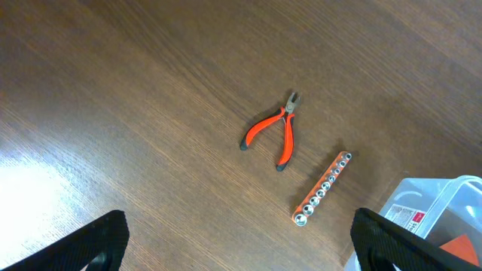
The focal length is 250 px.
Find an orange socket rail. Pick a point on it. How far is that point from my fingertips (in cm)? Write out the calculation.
Where the fingertips would meet: at (239, 223), depth ≈ 9.5 cm
Orange socket rail: at (305, 209), depth ≈ 32.9 cm
Ahead = object depth - fingertip depth = 32.9 - 9.5 = 23.4 cm
Right of the fingertips ≈ 8.6 cm
Down from the fingertips ≈ 6.5 cm
Straight-line distance = √(ahead² + right² + down²) = √(23.4² + 8.6² + 6.5²) = 25.8 cm
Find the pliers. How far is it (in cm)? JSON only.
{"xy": [283, 113], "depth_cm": 34.5}
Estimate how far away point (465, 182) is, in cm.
25.6
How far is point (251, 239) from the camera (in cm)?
33.6
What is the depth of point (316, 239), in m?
0.338
